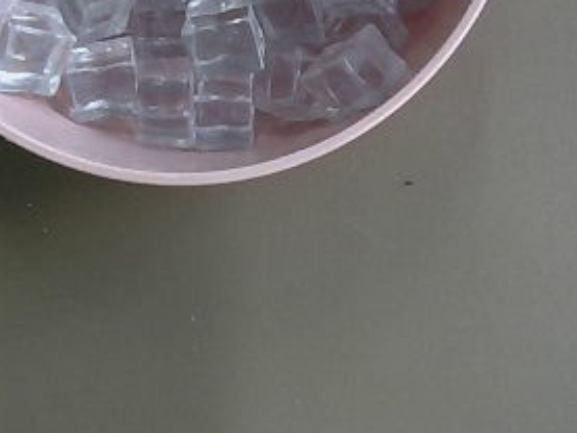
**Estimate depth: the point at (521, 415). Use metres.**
It's 0.368 m away.

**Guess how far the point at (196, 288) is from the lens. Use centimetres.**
Depth: 37.5 cm.

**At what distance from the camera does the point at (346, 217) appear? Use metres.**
The point at (346, 217) sits about 0.373 m away.

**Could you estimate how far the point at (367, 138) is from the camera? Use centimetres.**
37.5 cm from the camera.

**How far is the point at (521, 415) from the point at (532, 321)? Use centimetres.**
My estimate is 3.6 cm.

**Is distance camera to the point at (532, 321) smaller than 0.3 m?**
no

